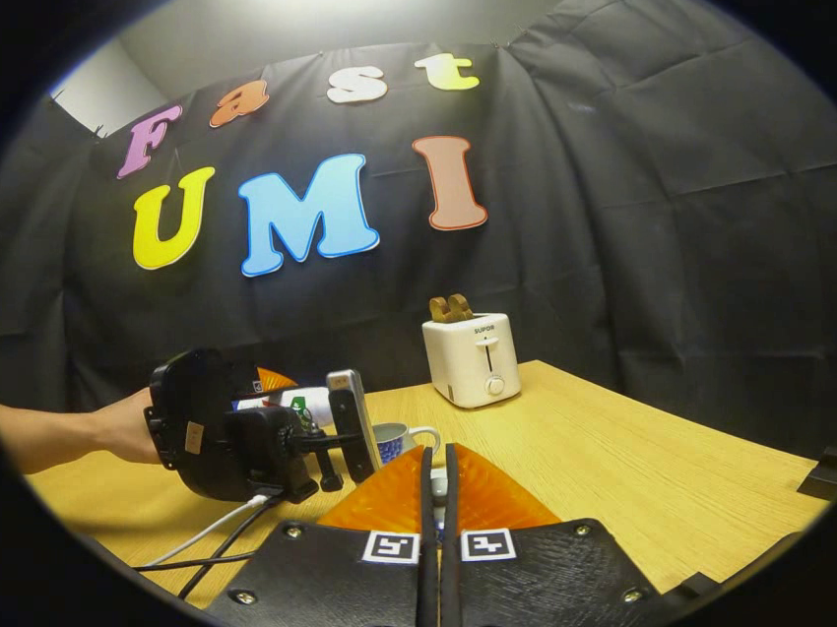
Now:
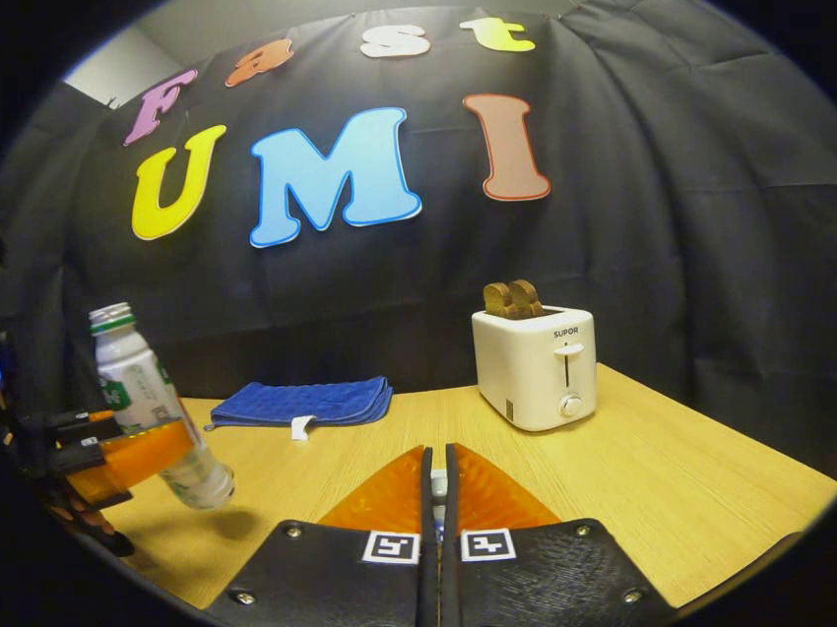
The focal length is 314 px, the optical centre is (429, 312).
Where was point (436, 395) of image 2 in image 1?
[400, 390]
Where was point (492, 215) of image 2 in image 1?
[438, 241]
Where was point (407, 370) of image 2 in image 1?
[374, 371]
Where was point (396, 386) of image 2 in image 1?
[367, 385]
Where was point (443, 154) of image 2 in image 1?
[397, 191]
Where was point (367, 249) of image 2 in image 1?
[338, 275]
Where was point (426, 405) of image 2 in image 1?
[391, 396]
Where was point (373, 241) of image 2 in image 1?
[342, 268]
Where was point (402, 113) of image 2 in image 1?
[362, 159]
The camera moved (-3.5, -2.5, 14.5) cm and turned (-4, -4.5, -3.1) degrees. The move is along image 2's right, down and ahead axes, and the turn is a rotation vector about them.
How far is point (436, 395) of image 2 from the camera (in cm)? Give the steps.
Match in image 1: (400, 390)
Lens distortion: too large to triangulate
Estimated depth ≈ 58.5 cm
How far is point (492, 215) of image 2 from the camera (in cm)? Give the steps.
Match in image 1: (438, 241)
Lens distortion: too large to triangulate
Estimated depth ≈ 60.2 cm
